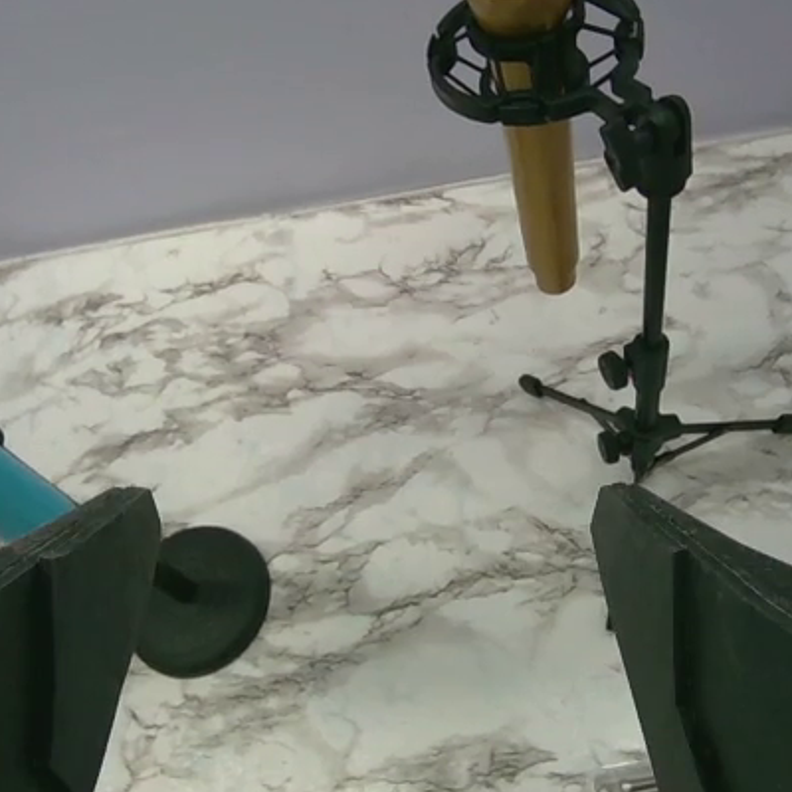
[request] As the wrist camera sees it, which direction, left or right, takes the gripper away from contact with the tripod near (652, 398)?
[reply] left
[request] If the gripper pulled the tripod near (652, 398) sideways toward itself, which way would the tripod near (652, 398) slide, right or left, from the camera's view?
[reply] left
